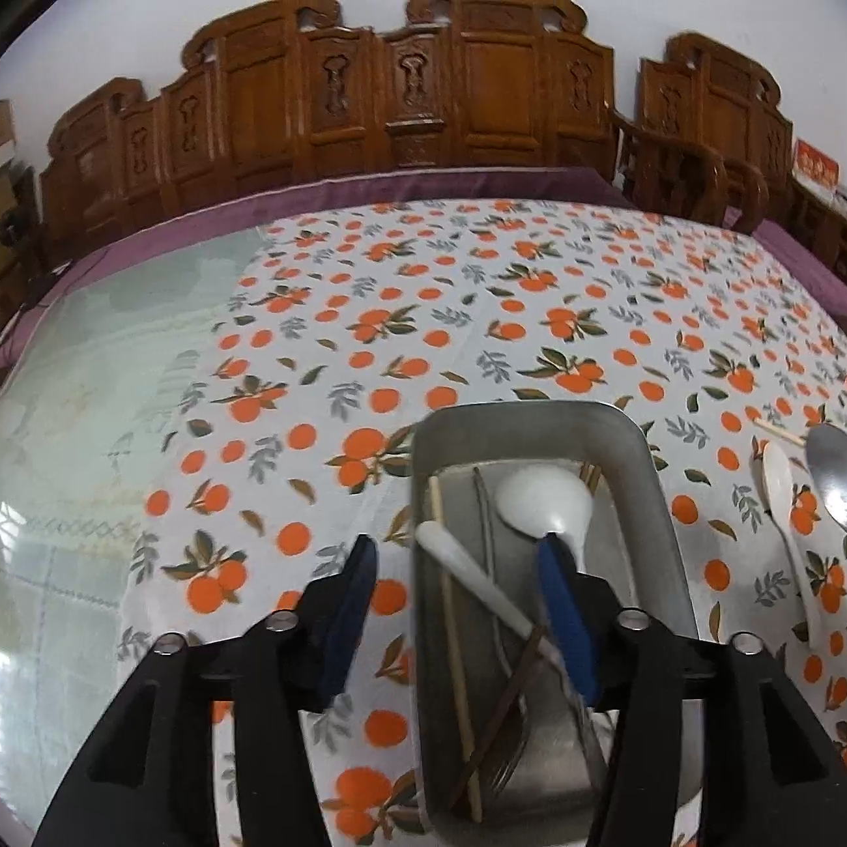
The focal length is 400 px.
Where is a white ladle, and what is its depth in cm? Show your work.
Location: (541, 498)
Edge pixels: (507, 477), (587, 529)
Span in pixels = sqrt((587 - 507)^2 + (529 - 477)^2) = 95 px
Real span: about 5.5 cm
Distance = focal length * real span / span in pixels = 400 * 5.5 / 95 = 23.2 cm
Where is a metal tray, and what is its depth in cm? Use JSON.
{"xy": [490, 436], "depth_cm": 22.6}
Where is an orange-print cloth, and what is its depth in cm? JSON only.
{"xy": [370, 318], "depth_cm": 33.5}
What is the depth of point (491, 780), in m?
0.143
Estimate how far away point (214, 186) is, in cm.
88.2
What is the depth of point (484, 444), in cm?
23.0
